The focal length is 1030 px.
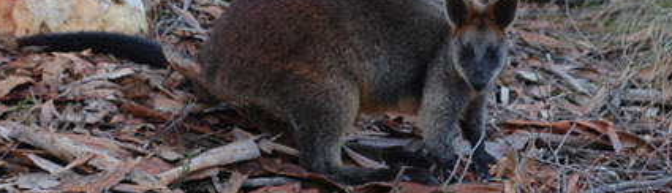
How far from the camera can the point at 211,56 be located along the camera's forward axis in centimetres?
453

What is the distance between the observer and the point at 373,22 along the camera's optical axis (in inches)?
175

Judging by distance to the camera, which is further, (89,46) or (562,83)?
(562,83)

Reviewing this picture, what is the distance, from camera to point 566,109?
5368 mm

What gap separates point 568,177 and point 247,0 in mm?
1564

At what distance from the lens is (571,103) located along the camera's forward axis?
18.1 ft

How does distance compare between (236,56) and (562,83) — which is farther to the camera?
(562,83)

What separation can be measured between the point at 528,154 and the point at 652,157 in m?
0.63

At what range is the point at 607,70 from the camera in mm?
5856

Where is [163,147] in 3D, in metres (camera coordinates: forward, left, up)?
(4.29, 0.71, -0.21)

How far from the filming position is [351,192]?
4.18 meters

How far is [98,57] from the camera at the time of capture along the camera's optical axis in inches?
197

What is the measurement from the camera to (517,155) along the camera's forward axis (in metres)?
4.63

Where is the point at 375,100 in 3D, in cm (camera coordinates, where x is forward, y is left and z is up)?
(451, -17, -2)

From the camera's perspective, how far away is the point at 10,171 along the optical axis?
390 centimetres

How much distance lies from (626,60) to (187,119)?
2626mm

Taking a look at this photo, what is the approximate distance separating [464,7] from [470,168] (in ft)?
2.36

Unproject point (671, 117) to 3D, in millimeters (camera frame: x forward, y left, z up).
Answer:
(5116, -1672, -107)

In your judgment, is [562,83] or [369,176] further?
[562,83]

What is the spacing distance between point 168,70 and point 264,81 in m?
0.86

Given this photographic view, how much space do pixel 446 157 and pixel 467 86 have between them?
1.04 feet
